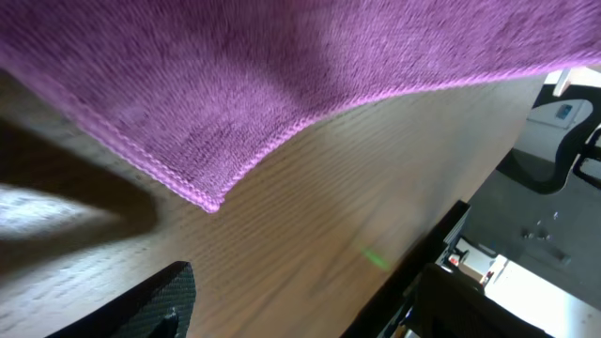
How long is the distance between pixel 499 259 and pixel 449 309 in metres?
3.791

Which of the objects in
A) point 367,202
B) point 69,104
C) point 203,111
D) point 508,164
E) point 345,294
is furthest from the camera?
point 508,164

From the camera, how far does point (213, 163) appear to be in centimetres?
9.9

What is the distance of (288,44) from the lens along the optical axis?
96mm

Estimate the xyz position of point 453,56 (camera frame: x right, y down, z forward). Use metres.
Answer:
(0.050, -0.038, 0.102)

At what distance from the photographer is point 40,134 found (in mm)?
67

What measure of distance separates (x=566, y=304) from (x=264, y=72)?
3858mm

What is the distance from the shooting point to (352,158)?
0.574 feet

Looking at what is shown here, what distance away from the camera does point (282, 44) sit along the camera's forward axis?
0.095 metres

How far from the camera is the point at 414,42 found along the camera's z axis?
101 millimetres

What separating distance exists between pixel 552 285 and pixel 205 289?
12.383ft

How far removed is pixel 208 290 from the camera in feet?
0.439

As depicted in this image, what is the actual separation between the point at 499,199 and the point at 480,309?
141.41 inches

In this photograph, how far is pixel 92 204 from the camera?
0.081 m

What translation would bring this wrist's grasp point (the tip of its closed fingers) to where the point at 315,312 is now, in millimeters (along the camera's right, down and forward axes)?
(11, 82, 152)

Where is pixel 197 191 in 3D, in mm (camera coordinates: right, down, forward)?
(-34, 7, 97)

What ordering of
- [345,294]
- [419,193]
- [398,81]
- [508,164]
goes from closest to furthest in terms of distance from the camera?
[398,81], [345,294], [419,193], [508,164]

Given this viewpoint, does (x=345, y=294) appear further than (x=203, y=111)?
Yes

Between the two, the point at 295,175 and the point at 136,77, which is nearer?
the point at 136,77

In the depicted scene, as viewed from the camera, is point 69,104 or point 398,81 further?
point 398,81

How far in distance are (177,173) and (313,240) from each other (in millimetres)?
114

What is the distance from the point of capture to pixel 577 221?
2.662m

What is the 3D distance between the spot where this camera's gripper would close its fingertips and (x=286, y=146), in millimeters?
55

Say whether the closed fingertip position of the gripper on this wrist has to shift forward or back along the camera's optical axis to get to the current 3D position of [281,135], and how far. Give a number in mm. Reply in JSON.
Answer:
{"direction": "forward", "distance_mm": 20}

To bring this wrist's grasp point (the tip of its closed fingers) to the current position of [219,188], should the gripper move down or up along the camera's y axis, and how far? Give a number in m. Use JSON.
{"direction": "up", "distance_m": 0.027}

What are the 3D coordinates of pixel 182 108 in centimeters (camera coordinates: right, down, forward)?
(-3.3, -1.7, 8.4)

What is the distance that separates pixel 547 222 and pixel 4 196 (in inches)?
143.17
